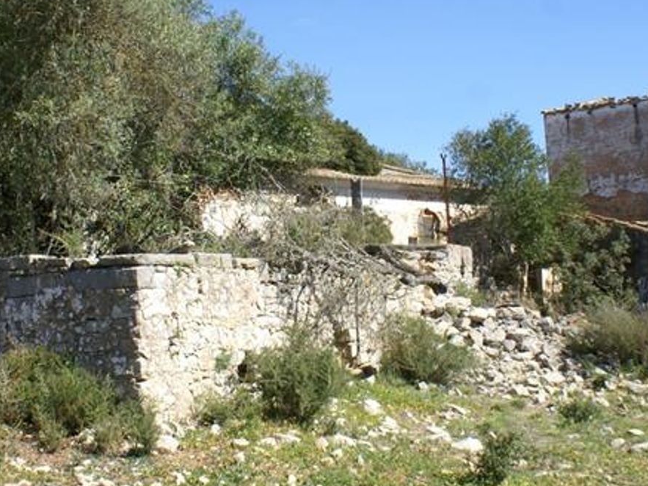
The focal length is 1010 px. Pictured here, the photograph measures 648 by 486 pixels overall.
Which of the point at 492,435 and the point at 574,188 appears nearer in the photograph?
the point at 492,435

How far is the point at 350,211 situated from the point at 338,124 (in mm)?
20280

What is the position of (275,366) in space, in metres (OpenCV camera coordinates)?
(-0.54, 1.35, 11.22)

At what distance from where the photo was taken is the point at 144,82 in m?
13.2

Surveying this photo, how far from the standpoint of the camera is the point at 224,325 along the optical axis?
38.4 ft

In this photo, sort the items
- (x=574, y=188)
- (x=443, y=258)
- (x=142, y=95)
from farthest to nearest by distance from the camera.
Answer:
1. (x=574, y=188)
2. (x=443, y=258)
3. (x=142, y=95)

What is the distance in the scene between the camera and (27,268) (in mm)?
11170

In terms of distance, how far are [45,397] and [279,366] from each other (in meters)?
2.55

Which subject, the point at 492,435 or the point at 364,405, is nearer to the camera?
the point at 492,435

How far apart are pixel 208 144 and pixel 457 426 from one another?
5678 millimetres

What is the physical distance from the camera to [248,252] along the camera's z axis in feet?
43.7

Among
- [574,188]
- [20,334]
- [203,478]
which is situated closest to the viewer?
[203,478]

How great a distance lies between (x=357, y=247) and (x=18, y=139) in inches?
209

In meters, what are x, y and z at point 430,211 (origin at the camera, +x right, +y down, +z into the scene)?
(3.02, -0.91, 29.03)

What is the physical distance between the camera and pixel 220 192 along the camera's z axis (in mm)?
15189

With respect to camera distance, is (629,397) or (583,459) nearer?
(583,459)

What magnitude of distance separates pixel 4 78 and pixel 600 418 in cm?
847

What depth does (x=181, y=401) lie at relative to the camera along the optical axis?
426 inches

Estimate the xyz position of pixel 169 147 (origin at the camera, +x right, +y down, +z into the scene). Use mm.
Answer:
(-2144, -1315, 13809)

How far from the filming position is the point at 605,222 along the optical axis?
23150 mm

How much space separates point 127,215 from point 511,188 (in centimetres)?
1176

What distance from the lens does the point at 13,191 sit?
41.5 feet

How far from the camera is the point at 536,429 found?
1219 centimetres
